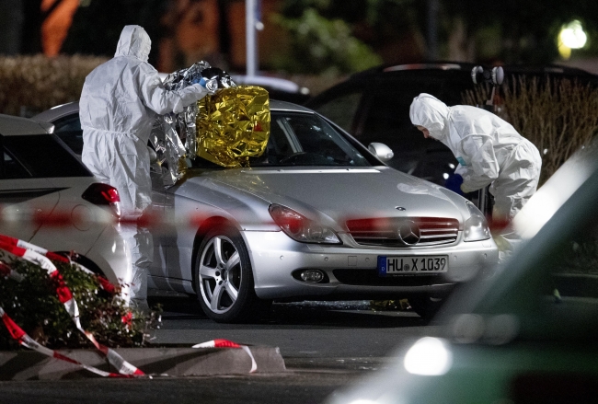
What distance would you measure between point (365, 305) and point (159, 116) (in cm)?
304

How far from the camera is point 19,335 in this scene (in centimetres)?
1345

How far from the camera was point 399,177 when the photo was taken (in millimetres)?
19937

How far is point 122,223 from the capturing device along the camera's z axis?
59.7 ft

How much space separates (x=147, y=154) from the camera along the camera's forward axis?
18.5 m

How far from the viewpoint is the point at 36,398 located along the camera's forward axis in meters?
12.7

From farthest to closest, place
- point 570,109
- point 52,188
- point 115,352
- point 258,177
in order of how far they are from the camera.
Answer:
point 570,109, point 258,177, point 52,188, point 115,352

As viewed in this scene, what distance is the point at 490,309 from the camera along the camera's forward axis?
6.51 m

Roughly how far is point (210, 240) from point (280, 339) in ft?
4.88

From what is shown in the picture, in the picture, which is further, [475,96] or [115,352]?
[475,96]

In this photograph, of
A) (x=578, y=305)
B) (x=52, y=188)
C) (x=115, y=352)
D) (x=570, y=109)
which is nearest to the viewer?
(x=578, y=305)

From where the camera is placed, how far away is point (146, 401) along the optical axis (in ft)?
41.7

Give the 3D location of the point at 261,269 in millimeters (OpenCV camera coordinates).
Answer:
(-228, 411, 17891)

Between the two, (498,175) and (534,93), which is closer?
(498,175)

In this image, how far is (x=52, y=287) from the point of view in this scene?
13.9 meters

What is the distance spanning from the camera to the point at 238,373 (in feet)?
46.6

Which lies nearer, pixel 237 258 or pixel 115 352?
pixel 115 352

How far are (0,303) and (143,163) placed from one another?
469cm

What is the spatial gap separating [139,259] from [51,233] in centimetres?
215

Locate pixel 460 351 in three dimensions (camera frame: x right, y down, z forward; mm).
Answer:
(352, 325, 6375)

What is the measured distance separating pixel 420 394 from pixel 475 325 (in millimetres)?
286

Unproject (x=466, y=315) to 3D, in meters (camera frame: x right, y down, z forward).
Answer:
(0.38, 0.25, 6.57)

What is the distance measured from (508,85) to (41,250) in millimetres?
12403
